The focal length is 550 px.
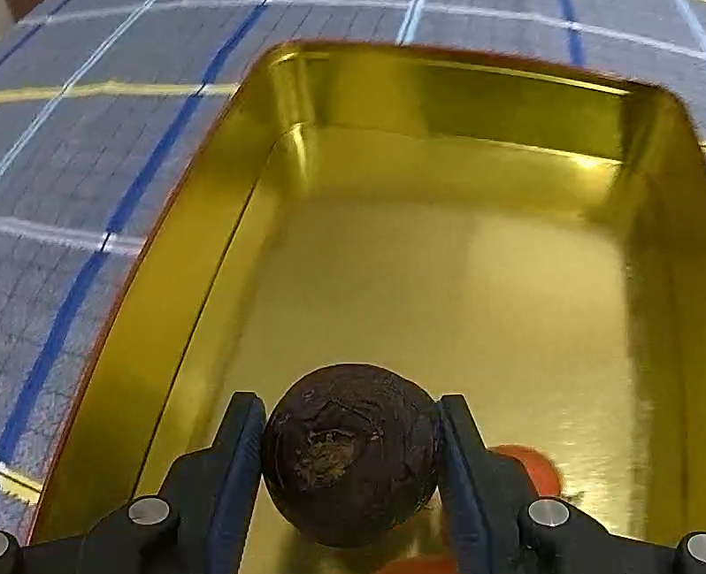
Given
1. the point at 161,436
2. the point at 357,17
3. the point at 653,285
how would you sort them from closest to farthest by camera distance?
the point at 161,436 → the point at 653,285 → the point at 357,17

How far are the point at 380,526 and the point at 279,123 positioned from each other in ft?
0.59

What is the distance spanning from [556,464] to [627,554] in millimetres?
92

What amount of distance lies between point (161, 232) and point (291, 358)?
62 mm

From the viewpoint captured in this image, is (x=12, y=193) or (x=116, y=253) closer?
(x=116, y=253)

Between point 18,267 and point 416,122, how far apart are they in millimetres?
193

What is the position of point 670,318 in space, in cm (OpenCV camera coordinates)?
(12.1, 1.3, 18.2)

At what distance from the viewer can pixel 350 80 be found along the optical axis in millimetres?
219

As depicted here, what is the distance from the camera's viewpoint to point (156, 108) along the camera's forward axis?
0.895 ft

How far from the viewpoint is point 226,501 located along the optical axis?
0.08m

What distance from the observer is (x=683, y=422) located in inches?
6.24

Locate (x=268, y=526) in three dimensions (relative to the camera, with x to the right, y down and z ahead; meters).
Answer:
(-0.025, 0.073, 0.153)

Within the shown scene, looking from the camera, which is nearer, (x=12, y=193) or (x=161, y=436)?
(x=161, y=436)

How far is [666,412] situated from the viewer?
0.16 metres

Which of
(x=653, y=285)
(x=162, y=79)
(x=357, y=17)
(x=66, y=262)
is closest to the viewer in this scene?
(x=653, y=285)

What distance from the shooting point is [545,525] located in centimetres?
7.3

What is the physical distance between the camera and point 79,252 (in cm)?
21.8

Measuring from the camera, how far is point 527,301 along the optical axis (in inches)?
7.54

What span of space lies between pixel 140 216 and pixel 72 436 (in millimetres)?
128

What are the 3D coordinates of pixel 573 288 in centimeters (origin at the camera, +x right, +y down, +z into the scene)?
(8.3, 0.1, 19.3)

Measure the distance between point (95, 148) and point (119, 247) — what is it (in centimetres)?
7.8

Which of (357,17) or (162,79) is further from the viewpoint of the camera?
(357,17)

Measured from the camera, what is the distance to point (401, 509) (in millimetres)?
104
